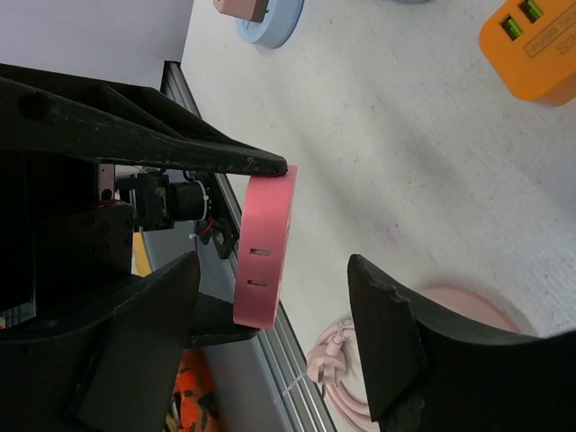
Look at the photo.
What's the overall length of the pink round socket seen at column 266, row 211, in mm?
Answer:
59 millimeters
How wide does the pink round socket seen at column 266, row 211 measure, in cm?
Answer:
1.6 centimeters
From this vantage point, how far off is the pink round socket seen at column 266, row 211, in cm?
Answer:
12.5 centimeters
